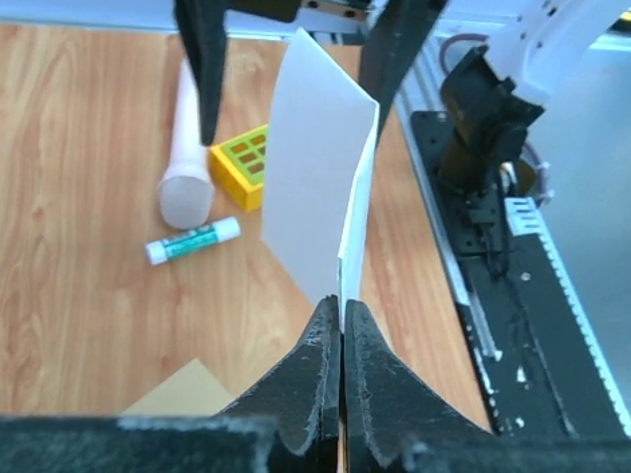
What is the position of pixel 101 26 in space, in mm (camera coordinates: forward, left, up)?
(754, 271, 267)

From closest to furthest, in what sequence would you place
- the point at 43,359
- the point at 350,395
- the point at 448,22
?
the point at 350,395, the point at 43,359, the point at 448,22

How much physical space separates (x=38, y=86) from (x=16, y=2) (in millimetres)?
198

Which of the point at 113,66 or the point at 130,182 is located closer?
the point at 130,182

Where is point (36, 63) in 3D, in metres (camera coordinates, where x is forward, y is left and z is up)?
(0.628, 0.293, 0.182)

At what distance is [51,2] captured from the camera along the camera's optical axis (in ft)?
2.418

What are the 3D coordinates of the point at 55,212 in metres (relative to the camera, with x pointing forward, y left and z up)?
(0.527, 0.230, 0.021)

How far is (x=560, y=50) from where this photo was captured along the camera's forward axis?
1.552ft

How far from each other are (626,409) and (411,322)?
20.9 cm

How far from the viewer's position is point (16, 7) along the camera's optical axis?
2.412ft

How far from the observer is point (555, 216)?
2.059 feet

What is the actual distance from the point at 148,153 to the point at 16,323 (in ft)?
0.670

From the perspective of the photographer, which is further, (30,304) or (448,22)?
(448,22)

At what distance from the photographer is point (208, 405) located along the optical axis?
1.474 ft

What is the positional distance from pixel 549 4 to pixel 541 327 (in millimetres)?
288

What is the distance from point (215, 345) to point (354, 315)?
0.372m

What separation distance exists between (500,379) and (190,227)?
30.7cm

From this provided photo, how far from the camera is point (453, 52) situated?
0.775 meters

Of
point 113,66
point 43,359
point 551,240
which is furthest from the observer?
point 113,66

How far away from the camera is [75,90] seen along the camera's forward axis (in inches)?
24.23

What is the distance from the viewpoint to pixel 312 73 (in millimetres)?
186

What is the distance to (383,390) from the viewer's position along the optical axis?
0.087 metres

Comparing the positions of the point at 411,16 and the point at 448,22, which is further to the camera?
the point at 448,22
